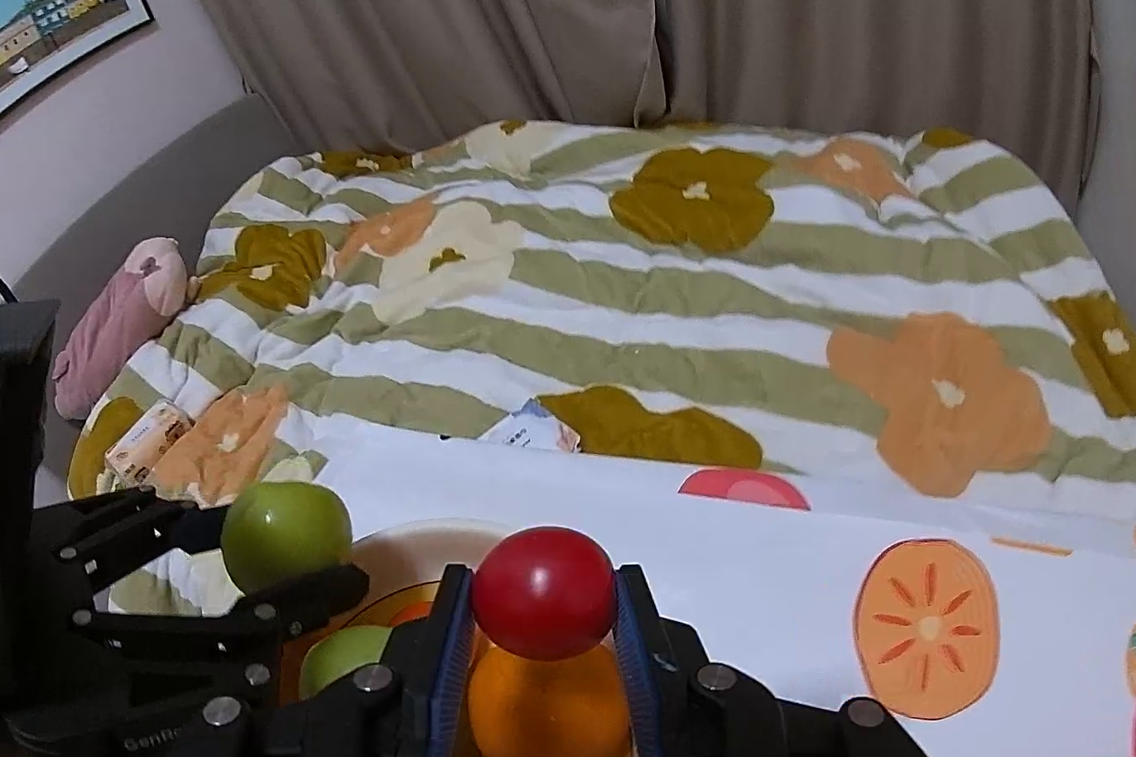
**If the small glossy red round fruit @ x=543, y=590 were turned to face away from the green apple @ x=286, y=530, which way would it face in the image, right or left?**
right

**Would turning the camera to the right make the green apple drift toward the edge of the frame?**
yes

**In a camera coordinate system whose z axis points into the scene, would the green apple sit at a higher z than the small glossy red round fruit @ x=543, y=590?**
yes

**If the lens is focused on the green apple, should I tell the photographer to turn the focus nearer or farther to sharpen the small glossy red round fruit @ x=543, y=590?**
nearer

